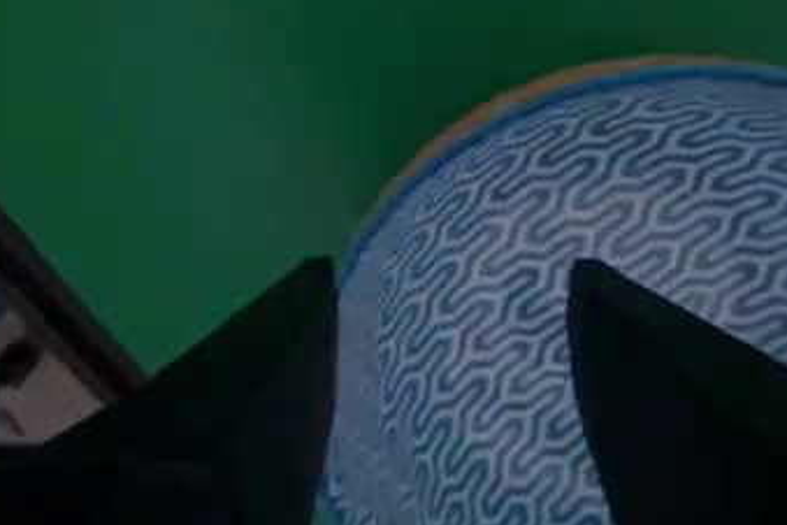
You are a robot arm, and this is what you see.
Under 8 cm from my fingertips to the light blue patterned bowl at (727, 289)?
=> yep
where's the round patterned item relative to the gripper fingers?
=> It's beneath the gripper fingers, which partly cover it.
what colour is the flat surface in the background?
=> green
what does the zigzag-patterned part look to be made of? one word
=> fabric
